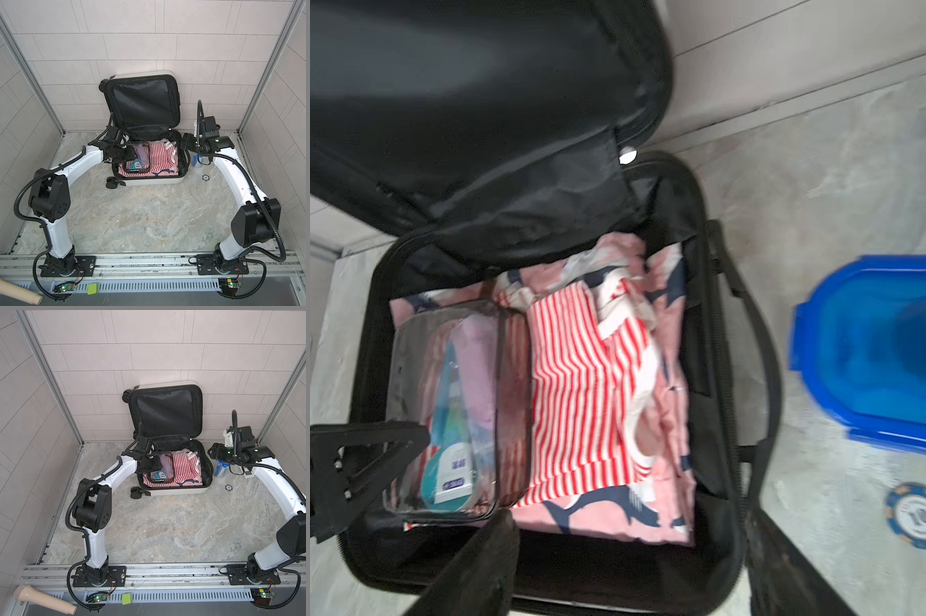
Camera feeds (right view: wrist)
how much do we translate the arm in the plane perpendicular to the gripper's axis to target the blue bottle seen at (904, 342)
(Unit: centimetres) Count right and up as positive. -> (+14.3, +0.5)
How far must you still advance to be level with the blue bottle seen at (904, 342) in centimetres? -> 8.8
